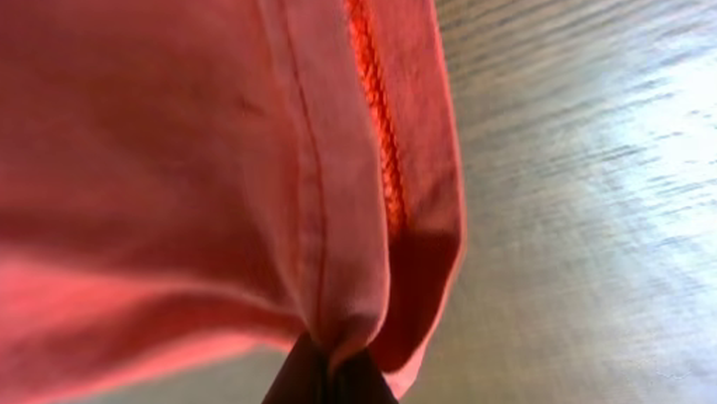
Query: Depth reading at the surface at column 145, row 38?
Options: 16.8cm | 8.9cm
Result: 8.9cm
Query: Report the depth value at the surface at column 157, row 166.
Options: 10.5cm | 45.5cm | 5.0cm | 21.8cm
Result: 10.5cm
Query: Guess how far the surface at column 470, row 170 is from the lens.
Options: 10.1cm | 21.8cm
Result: 10.1cm
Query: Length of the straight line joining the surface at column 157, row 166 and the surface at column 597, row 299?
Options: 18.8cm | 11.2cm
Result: 11.2cm
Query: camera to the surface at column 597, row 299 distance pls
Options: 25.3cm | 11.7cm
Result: 11.7cm
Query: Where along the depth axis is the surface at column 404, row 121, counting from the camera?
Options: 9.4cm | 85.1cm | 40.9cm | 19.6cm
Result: 9.4cm
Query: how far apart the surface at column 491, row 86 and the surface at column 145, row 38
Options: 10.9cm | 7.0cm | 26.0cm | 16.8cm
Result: 7.0cm
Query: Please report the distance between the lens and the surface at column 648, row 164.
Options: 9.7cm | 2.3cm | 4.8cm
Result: 9.7cm
